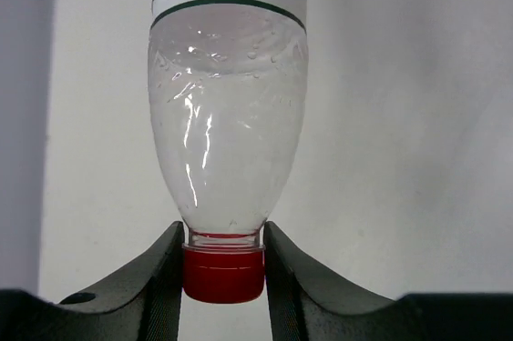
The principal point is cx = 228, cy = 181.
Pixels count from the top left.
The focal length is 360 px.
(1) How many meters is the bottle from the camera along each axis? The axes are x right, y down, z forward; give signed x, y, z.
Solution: [0.000, -0.039, 0.109]
